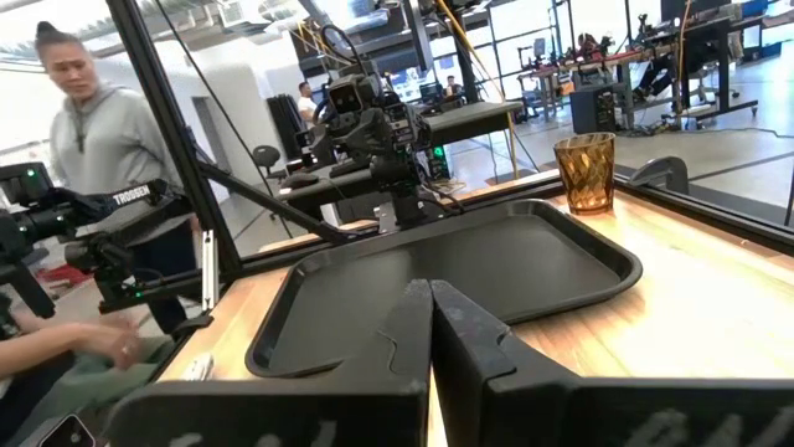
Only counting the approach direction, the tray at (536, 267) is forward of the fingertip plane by 36.4cm.
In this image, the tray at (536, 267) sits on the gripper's right.
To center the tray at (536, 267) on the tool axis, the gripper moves 16.9cm right and 17.3cm down.
